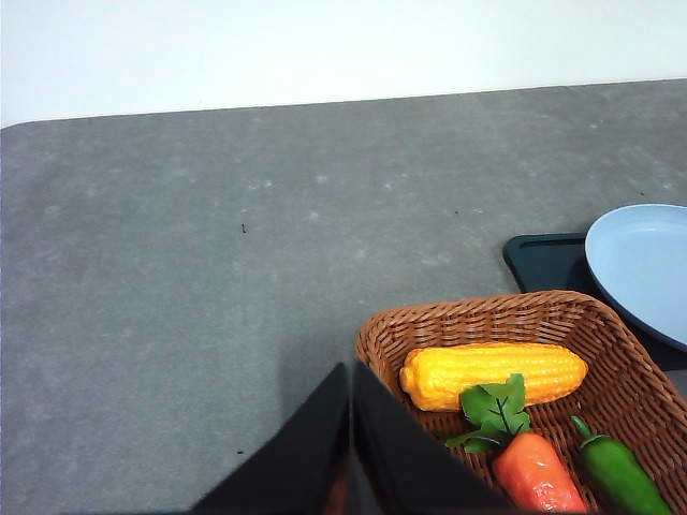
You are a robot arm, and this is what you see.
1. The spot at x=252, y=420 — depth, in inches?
14.5
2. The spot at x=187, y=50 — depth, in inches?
26.8
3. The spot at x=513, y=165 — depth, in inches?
25.0
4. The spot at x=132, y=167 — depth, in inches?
24.3
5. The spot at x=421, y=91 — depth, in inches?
30.8
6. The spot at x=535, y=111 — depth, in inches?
29.5
